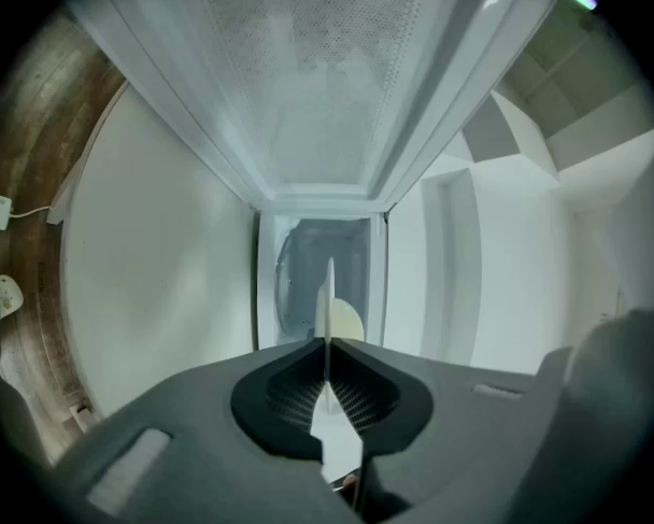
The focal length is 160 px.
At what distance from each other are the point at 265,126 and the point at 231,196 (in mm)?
131

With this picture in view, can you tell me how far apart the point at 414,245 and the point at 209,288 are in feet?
2.27

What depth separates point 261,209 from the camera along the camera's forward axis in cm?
26.8

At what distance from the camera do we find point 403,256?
0.63 meters

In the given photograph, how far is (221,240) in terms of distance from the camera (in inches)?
7.78

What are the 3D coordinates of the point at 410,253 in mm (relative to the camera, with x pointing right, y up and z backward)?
(346, 35, -629)

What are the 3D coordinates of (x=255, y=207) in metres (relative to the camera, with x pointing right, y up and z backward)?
(-0.125, 0.095, -0.261)

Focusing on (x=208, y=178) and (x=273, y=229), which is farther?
(x=273, y=229)

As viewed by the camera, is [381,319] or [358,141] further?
[381,319]

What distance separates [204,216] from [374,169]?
0.21m

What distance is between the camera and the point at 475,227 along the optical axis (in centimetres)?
48.8

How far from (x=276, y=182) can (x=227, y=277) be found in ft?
0.50

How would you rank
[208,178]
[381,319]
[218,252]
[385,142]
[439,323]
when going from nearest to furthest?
[385,142]
[208,178]
[218,252]
[381,319]
[439,323]

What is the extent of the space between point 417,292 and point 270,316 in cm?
59.4

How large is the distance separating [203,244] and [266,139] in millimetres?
135

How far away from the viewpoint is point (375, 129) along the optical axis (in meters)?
0.11

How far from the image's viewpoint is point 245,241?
0.27 metres

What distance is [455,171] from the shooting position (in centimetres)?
52.3

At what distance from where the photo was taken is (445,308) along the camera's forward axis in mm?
622

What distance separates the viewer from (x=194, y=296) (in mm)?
150

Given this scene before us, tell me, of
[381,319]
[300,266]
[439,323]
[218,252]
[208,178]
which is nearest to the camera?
[208,178]

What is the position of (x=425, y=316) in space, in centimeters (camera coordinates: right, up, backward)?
(42.5, -24.0, -62.1)

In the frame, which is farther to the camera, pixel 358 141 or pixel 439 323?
pixel 439 323
